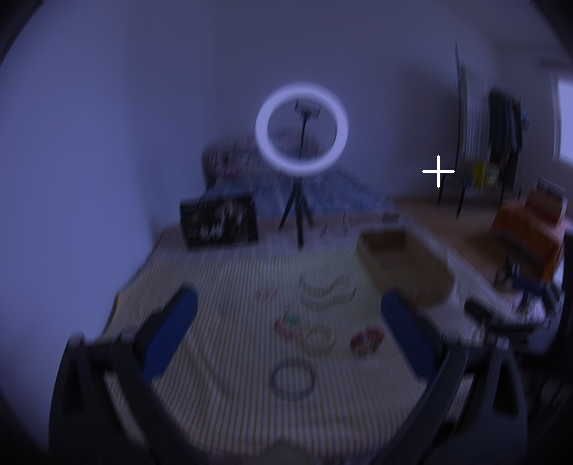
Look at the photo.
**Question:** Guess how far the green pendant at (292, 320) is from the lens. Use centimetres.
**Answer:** 39.3 cm

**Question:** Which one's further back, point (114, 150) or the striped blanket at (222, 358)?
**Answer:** point (114, 150)

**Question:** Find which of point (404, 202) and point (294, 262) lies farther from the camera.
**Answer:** point (404, 202)

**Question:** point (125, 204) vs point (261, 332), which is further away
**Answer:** point (125, 204)

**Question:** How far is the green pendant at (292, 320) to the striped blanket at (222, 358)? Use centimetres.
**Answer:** 14.9 cm

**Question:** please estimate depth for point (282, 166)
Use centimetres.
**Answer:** 60.9 cm

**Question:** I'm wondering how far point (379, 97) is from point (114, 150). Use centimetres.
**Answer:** 198.7 cm

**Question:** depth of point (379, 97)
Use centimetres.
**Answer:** 160.7 cm

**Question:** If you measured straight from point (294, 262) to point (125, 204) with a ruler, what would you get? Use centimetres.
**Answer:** 49.4 cm

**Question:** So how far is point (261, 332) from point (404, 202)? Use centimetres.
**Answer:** 197.6 cm

